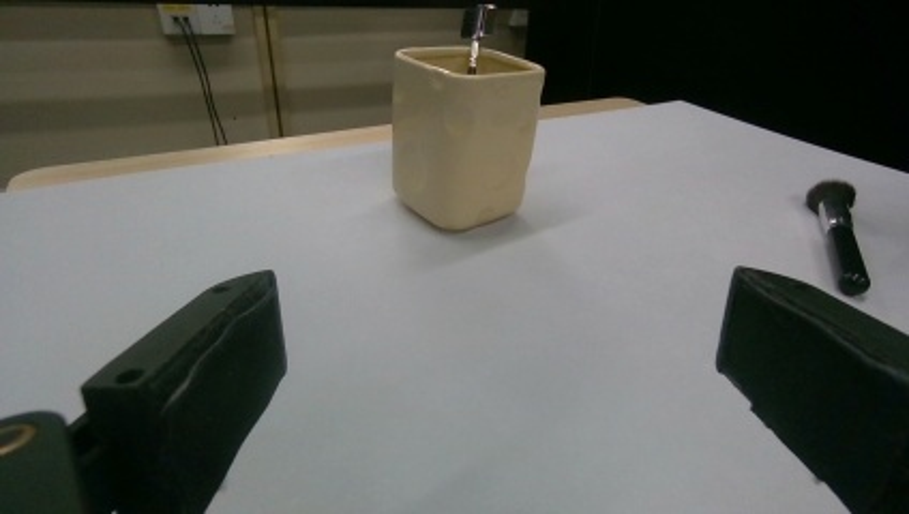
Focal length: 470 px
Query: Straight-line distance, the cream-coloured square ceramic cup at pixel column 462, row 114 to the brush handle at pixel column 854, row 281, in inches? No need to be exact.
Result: About 11 inches
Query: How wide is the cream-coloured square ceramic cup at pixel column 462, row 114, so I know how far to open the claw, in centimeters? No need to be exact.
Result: About 10 centimeters
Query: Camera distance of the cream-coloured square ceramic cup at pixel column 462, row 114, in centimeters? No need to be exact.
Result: About 28 centimeters
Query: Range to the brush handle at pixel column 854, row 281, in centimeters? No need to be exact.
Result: About 30 centimeters
